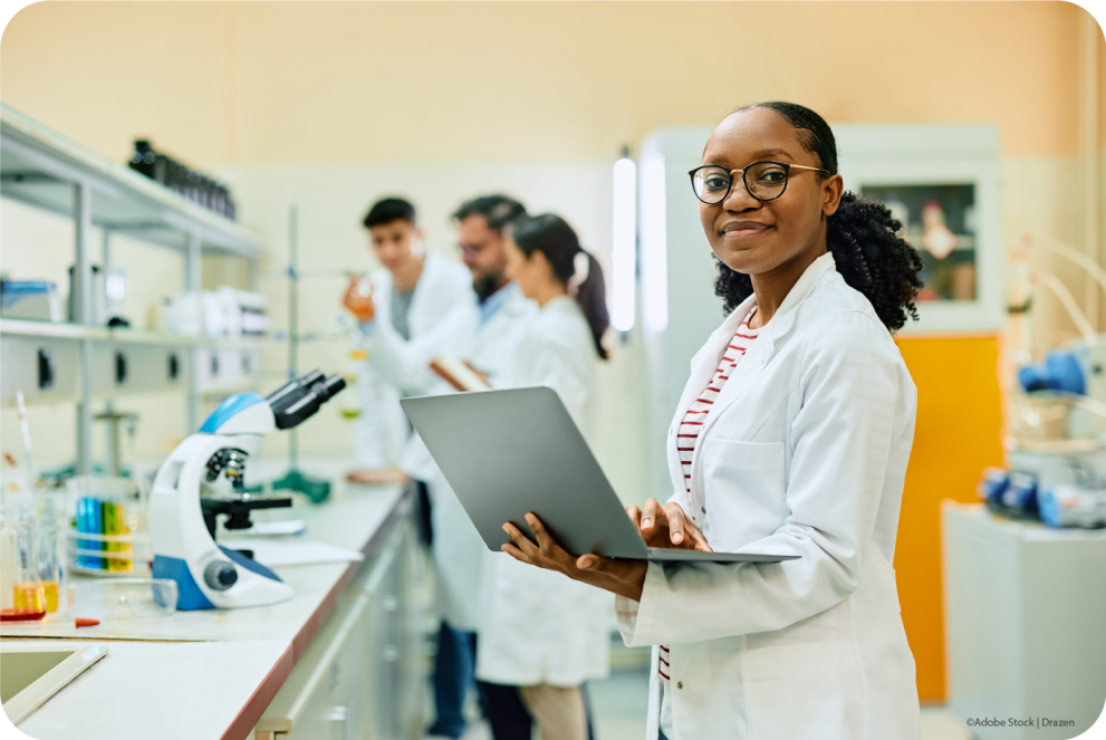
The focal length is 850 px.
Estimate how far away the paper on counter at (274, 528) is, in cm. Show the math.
Edges: (241, 530), (305, 530)
Real size: about 15.1 cm
Size in pixels = 305 - 241 = 64 px
Distance from the camera = focal length * real size / size in pixels = 850 * 15.1 / 64 = 200.5 cm
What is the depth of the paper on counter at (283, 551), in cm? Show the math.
Edges: (221, 544), (363, 558)
Real size: about 29.6 cm
Size in pixels = sqrt((363 - 221)^2 + (558 - 544)^2) = 143 px
Distance from the camera = focal length * real size / size in pixels = 850 * 29.6 / 143 = 175.9 cm
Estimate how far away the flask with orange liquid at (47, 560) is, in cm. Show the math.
Edges: (44, 492), (52, 612)
Real size: about 19.6 cm
Size in pixels = sqrt((52 - 44)^2 + (612 - 492)^2) = 120 px
Distance from the camera = focal length * real size / size in pixels = 850 * 19.6 / 120 = 138.8 cm
